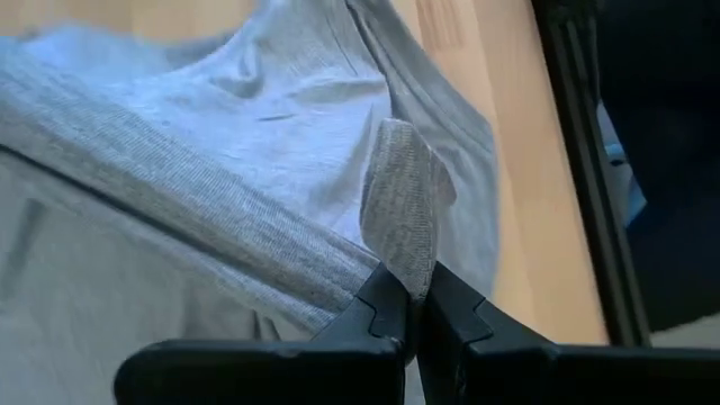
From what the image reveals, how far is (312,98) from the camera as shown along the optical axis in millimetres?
275

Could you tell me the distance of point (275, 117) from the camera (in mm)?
271

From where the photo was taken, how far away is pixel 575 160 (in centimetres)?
27.3

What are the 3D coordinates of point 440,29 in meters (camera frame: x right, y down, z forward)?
(0.062, -0.141, 0.289)

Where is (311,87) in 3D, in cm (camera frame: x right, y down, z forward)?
(-3.9, -9.0, 27.5)

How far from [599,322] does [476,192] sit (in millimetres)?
128

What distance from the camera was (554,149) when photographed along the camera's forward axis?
27.6 centimetres

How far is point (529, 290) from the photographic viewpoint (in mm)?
261

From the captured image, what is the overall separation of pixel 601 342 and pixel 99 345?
0.358 meters

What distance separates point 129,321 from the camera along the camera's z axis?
25.8 centimetres

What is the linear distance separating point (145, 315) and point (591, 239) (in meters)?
0.328

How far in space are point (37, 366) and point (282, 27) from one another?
11.96 inches

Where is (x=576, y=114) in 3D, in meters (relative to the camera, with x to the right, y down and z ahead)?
(0.162, -0.070, 0.274)

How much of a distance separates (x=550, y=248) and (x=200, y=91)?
0.284 meters

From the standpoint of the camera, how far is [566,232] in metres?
0.267

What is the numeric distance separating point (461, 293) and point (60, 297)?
30.5 centimetres

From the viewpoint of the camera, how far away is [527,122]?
278 mm

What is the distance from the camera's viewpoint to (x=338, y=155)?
0.851ft
